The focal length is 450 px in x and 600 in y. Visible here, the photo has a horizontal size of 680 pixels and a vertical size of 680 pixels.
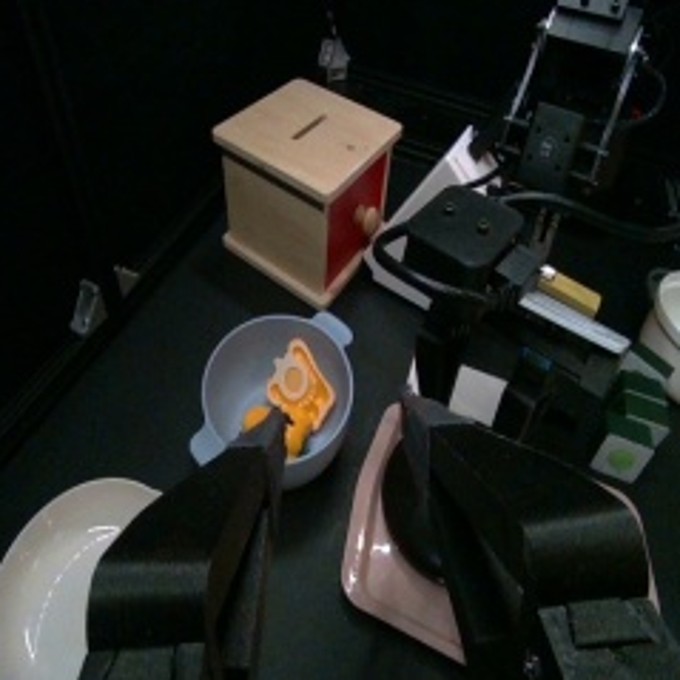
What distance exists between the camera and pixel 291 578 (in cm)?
33.2

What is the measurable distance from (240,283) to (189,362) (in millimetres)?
105

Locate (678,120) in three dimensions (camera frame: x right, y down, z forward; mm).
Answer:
(500, -243, 661)

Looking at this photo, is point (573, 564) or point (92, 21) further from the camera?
point (92, 21)

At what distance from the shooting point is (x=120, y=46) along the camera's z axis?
1.388 feet

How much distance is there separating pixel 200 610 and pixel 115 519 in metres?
0.317

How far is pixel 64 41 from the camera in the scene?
0.375 m

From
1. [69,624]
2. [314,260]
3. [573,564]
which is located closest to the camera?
[573,564]

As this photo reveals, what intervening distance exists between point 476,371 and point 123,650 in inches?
16.92

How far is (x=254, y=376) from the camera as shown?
410 mm

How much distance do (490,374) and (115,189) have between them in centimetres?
41.0

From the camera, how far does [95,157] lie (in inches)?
16.71

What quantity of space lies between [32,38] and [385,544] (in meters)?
0.406

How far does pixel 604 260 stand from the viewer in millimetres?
594

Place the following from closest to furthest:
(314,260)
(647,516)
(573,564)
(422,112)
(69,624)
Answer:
(573,564), (69,624), (647,516), (314,260), (422,112)

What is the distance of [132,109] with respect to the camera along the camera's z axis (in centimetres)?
45.0

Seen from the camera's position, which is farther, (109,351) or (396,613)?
(109,351)

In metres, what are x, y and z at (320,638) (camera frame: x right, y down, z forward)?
(-0.014, 0.158, 0.310)

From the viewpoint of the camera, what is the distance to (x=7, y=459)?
0.374m

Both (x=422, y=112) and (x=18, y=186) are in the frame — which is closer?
(x=18, y=186)

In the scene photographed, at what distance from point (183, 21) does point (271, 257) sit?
213 millimetres

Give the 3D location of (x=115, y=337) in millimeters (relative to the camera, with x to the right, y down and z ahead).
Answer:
(-235, -2, 463)

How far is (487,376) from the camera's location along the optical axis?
0.455m
